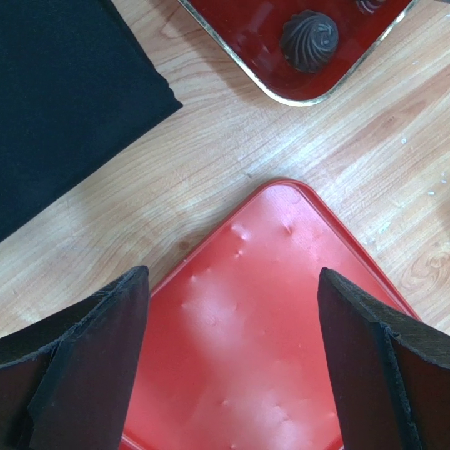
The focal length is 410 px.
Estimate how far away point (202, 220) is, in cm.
22.6
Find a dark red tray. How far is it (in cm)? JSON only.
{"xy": [242, 22], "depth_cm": 20.6}
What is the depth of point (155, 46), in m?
0.201
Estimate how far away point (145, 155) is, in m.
0.211
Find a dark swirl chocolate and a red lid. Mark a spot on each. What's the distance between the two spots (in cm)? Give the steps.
Dark swirl chocolate: at (308, 42), depth ≈ 20.0 cm
Red lid: at (233, 391), depth ≈ 25.5 cm
Offset across the image ≈ 19.8 cm
Depth offset = 25.5 − 20.0 = 5.5 cm
Straight-line distance = √(offset across the image² + depth offset²) = √(19.8² + 5.5²) = 20.5 cm
